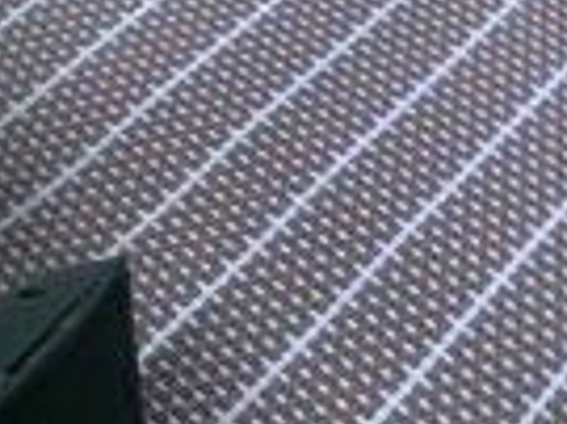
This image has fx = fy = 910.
- Does the striped mat near (426, 132) lie beyond 8 inches of the camera?
- Nope
- Quick one: the spot at pixel (464, 379) or the spot at pixel (44, 90), which is farther out from the camera?
- The spot at pixel (44, 90)
- The spot at pixel (497, 144) vs the spot at pixel (86, 354): is the first one farther from the camera?
- Yep
- How far is the spot at pixel (497, 144) from the spot at pixel (522, 266)?
- 0.7 inches
- Range to the spot at pixel (539, 132)?
- 4.6 inches
- how far the striped mat near (426, 132) from the spot at pixel (86, 354)
- 2.2 inches
- I'd like the distance from the camera to the spot at pixel (485, 358).
- 4.0 inches
